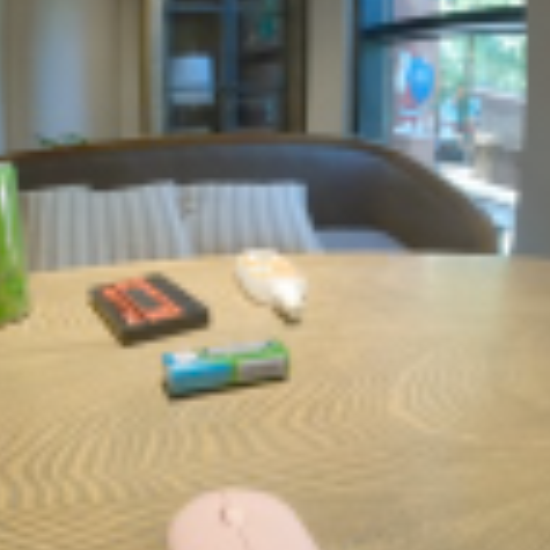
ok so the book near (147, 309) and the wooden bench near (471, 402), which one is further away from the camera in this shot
The book
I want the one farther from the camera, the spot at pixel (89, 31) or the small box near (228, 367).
The spot at pixel (89, 31)
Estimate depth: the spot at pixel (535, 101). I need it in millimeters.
1216 millimeters
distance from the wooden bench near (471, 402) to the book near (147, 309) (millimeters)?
268 millimeters
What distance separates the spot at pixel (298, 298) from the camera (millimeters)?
450 millimeters
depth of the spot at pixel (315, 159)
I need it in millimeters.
1546 millimeters
